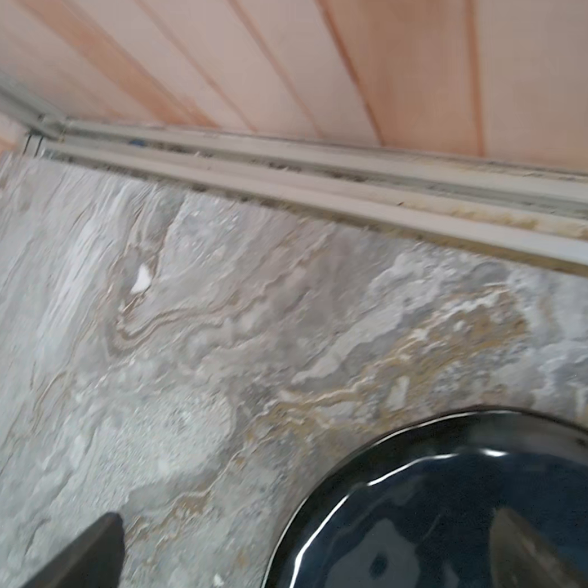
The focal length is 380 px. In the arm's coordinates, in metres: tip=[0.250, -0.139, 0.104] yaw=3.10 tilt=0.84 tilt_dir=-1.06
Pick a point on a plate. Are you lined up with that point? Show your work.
Plate: at (465, 542)
Going straight down, the gripper lands at: (391, 481)
Error right in the image ≈ 0.026 m
Error up in the image ≈ -0.020 m
Image right, in the arm's axes = (cos(yaw), sin(yaw)) = (cos(3.10), sin(3.10)) = (-0.999, 0.042)
Image up, in the arm's axes = (-sin(yaw), cos(yaw)) = (-0.042, -0.999)
Move = error right · image right + error up · image up = 0.026 · (-0.999, 0.042) + (-0.020) · (-0.042, -0.999) = (-0.025, 0.021) m
Goal = tip + move = (0.250, -0.139) + (-0.025, 0.021) = (0.225, -0.118) m
Length of the move = √((-0.025)² + 0.021²) = 0.033 m
Lined up (within 0.02 m)? 0.033 ≥ 0.02, so no
